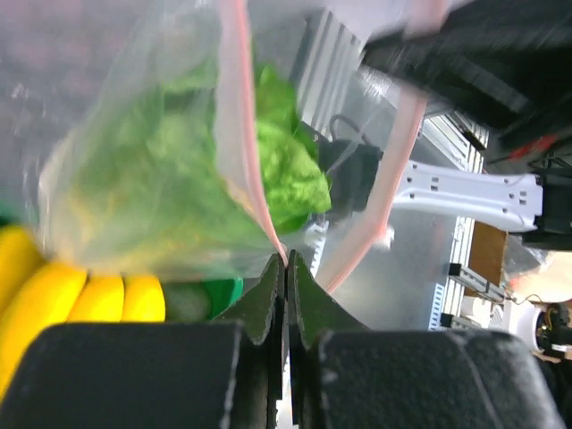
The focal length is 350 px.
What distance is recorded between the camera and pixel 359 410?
3.0 centimetres

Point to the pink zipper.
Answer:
[239, 107]

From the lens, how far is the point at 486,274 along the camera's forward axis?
3.862 ft

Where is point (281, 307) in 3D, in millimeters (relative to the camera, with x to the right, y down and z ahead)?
(-3, 24, 91)

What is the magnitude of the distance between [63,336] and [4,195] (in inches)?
14.26

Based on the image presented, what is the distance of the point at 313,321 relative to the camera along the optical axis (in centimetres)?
7.8

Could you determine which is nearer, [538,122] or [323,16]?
[538,122]

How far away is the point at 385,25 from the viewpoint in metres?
0.57

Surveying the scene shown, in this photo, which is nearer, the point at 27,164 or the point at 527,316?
the point at 27,164

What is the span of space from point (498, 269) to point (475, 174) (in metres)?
0.93

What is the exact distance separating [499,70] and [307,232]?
39.5 cm

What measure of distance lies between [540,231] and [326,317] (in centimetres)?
42.5

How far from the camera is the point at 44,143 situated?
1.077 ft

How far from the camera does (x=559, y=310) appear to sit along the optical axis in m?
0.85

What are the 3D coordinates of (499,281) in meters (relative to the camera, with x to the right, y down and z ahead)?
(0.696, 0.221, 1.161)

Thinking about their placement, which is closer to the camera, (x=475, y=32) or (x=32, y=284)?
(x=475, y=32)

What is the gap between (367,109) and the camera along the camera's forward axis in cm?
62.6

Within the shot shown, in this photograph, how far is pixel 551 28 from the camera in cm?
12.5
